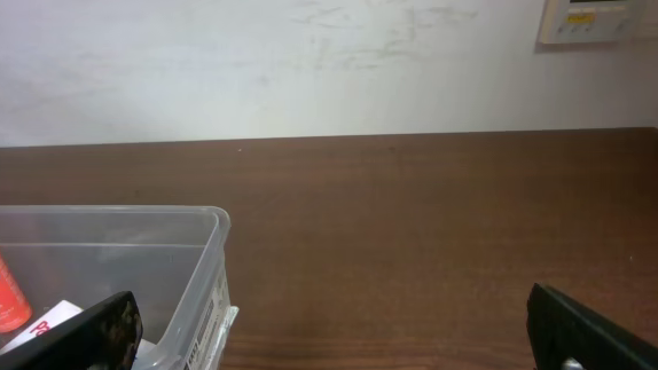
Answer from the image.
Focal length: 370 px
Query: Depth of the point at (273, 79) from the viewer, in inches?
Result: 22.6in
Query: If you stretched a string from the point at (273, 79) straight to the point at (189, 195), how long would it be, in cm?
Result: 22.4cm
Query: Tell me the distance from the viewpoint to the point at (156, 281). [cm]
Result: 31.0cm
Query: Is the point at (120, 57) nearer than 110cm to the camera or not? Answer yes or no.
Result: yes
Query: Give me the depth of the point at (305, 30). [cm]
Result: 53.5cm
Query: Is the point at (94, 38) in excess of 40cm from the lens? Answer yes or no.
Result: yes
